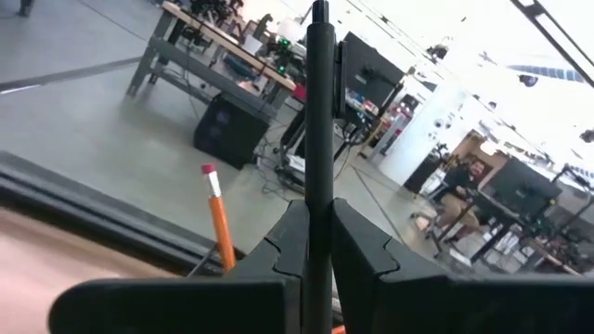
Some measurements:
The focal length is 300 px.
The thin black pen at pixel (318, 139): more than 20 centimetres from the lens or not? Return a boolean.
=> false
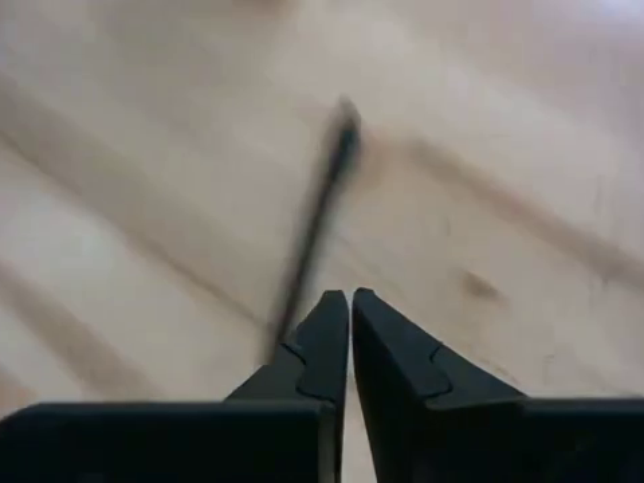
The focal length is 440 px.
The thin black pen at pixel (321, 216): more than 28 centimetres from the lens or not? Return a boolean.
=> false
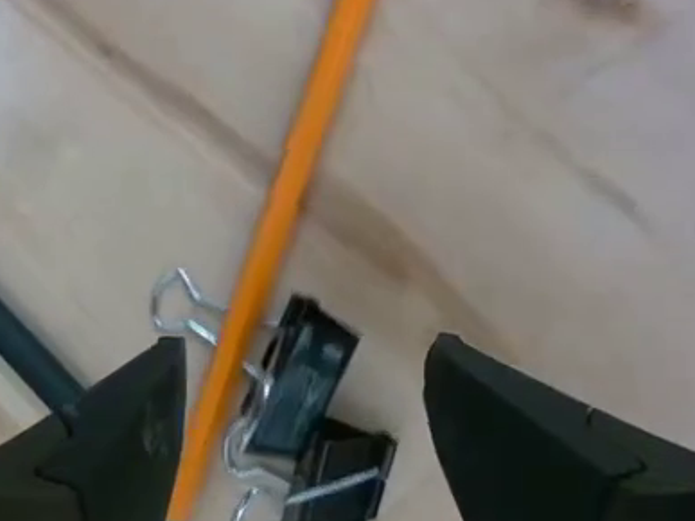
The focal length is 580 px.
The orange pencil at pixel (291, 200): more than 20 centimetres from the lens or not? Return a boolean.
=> false
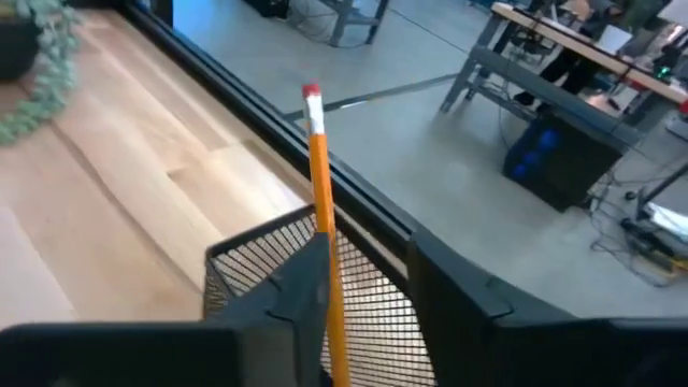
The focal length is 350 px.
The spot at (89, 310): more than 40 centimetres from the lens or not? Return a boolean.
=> false
